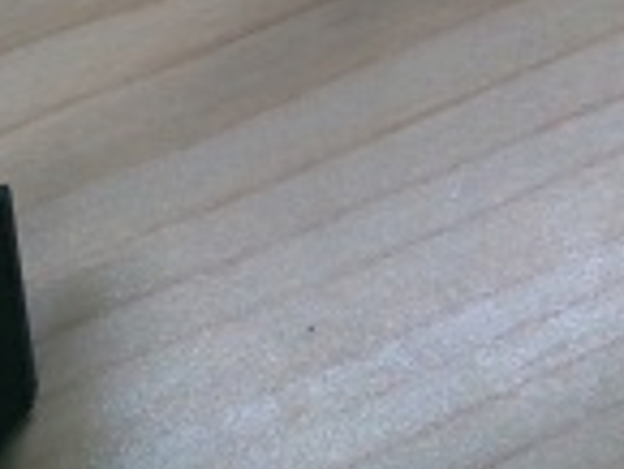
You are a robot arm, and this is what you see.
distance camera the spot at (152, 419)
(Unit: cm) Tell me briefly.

Along the camera's viewing axis, the spot at (152, 419) is 8.3 cm out.

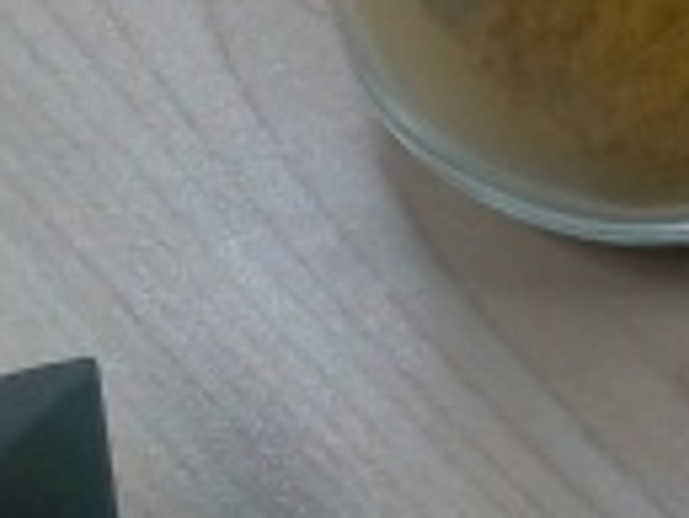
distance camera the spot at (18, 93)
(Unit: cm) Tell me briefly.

Along the camera's viewing axis, the spot at (18, 93) is 10.3 cm out.

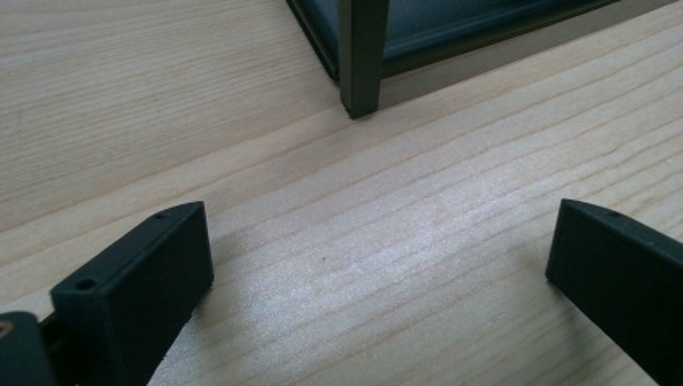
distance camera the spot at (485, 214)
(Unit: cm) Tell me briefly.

Along the camera's viewing axis, the spot at (485, 214) is 8.8 cm out.

